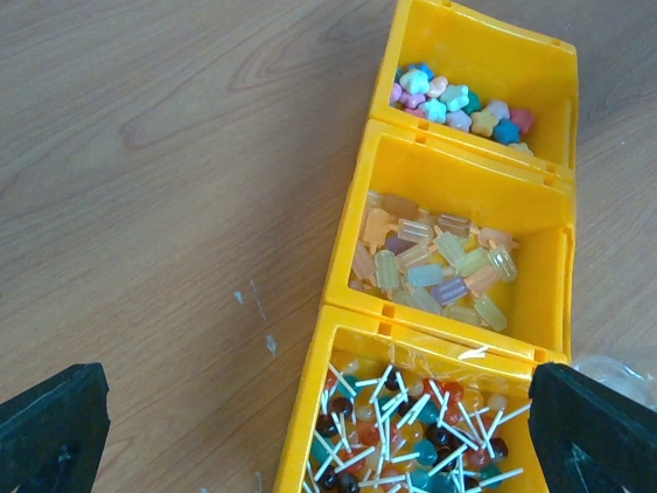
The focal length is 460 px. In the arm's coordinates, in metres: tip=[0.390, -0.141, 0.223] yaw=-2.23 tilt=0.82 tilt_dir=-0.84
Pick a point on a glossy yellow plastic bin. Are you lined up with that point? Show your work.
Glossy yellow plastic bin: at (523, 68)
Going straight down, the gripper lands at: (255, 403)
Error right in the picture ~ 0.197 m
Error up in the picture ~ 0.247 m
Picture right, in the arm's axes = (cos(yaw), sin(yaw)) = (cos(-2.23), sin(-2.23)) = (-0.612, -0.790)
Picture up, in the arm's axes = (-sin(yaw), cos(yaw)) = (0.790, -0.612)
Move = error right * picture right + error up * picture up = 0.197 * (-0.612, -0.790) + 0.247 * (0.790, -0.612) = (0.075, -0.307) m
Target = tip + move = (0.390, -0.141) + (0.075, -0.307) = (0.465, -0.448) m
Distance to move = sqrt(0.075**2 + (-0.307)**2) = 0.316 m
Lined up (within 0.02 m)? 0.316 >= 0.02, so no
